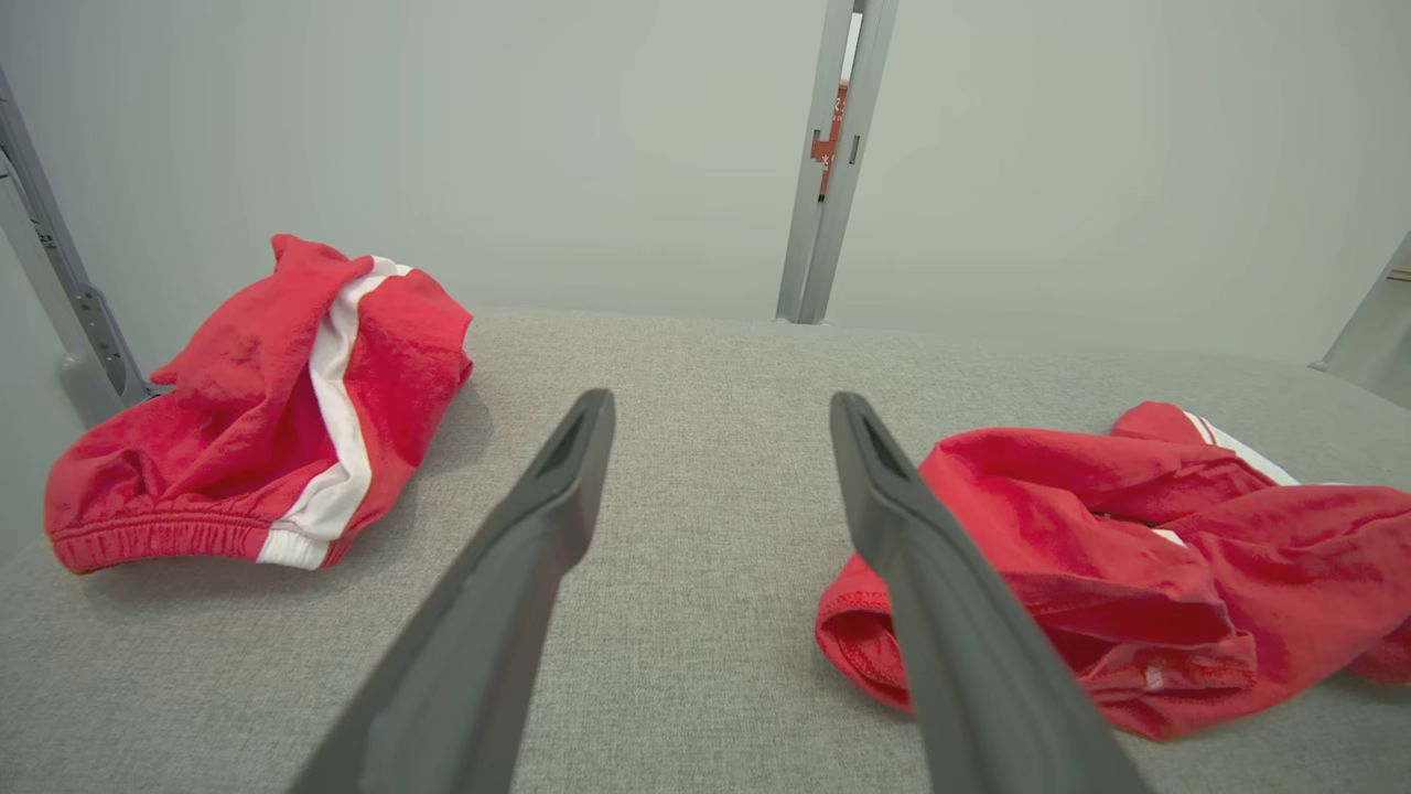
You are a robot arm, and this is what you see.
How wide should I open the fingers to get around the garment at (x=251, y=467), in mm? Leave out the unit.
163

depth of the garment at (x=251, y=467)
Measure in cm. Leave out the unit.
21.4

